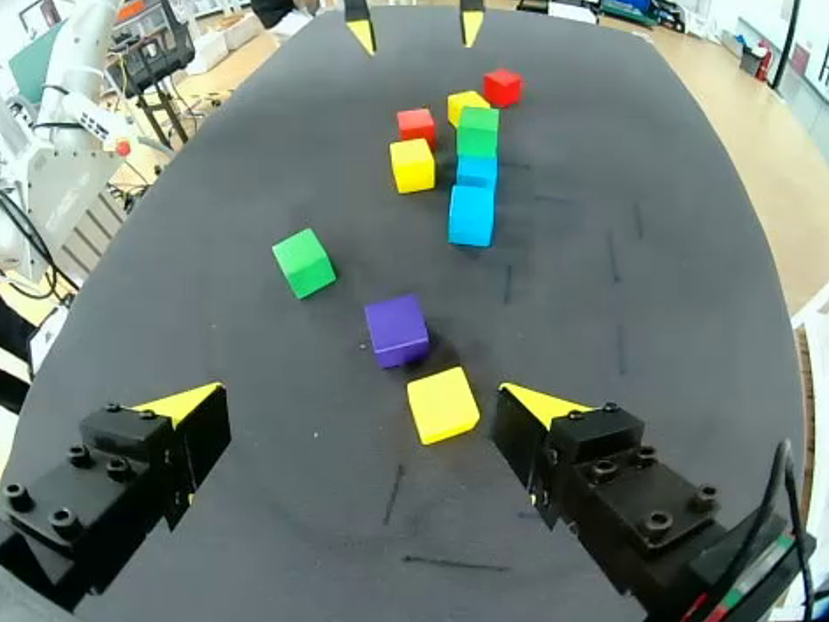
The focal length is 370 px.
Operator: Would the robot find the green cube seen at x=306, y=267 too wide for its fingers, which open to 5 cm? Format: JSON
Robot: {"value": false}
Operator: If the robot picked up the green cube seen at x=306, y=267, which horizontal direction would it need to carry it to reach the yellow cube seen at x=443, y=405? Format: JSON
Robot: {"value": "right"}
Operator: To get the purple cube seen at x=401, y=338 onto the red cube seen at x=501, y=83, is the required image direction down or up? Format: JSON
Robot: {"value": "up"}
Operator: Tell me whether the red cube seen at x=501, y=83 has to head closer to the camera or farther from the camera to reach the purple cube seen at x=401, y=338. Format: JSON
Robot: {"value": "closer"}
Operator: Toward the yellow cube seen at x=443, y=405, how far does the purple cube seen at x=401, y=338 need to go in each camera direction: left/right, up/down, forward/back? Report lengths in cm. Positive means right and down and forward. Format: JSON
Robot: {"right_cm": 2.0, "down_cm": 2.9, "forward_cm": -2.6}
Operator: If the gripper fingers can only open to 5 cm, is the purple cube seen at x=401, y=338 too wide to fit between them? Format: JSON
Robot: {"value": false}
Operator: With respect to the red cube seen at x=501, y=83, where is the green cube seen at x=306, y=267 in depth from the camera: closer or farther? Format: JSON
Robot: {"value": "closer"}
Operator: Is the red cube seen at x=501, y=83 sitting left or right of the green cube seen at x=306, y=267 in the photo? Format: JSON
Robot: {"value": "right"}
